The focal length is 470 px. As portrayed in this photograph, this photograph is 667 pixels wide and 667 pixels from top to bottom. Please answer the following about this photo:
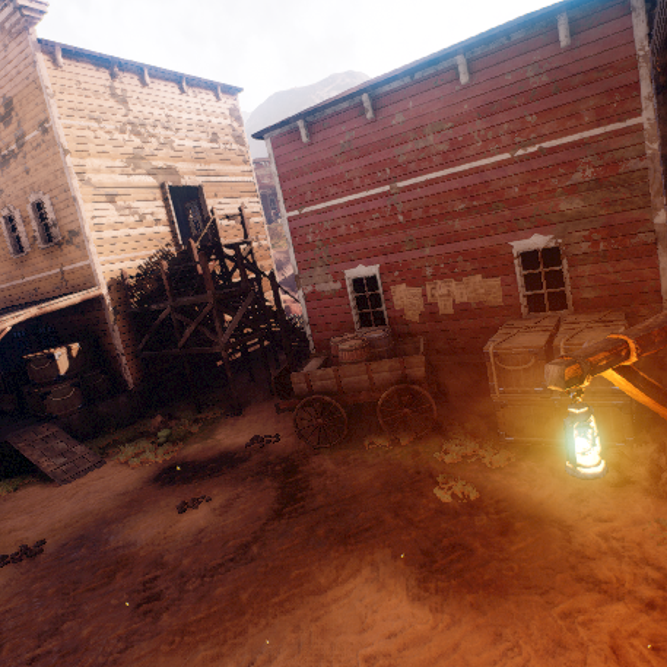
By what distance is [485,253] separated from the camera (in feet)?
31.7

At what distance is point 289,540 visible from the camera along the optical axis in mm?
6865

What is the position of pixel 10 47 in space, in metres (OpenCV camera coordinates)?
(-9.32, -8.29, 13.16)

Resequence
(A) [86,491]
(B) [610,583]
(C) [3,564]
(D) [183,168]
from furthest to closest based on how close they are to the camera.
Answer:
(D) [183,168] → (A) [86,491] → (C) [3,564] → (B) [610,583]

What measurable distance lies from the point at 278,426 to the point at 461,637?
7.26 metres

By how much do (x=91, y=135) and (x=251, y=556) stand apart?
42.9 ft

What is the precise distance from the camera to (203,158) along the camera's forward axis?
17393mm

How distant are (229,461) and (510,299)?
6.81 metres

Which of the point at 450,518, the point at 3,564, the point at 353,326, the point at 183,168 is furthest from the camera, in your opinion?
the point at 183,168

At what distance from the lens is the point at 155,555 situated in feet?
23.8

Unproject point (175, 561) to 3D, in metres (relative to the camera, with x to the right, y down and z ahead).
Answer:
(-2.31, 3.32, 6.98)

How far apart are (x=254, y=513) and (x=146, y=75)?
14.8 m

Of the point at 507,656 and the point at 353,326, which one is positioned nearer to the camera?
the point at 507,656

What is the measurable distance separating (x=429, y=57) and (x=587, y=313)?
20.6ft

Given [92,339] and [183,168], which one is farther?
[183,168]

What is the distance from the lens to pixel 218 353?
17305 mm

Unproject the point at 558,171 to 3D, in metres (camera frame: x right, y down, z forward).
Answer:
(4.19, -3.03, 8.58)

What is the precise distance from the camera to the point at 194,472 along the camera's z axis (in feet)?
32.5

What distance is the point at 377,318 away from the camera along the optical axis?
39.0 ft

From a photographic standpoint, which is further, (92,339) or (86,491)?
(92,339)

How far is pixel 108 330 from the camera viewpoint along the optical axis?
46.6 feet

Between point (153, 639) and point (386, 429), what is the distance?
5167 millimetres

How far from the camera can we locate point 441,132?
949 cm
